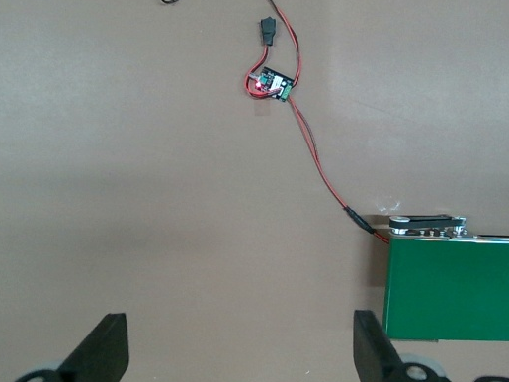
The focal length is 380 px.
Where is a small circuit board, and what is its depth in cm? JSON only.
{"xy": [271, 82], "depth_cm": 56.1}
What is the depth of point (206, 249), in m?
0.600
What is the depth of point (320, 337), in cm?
62.3
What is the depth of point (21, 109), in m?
0.564
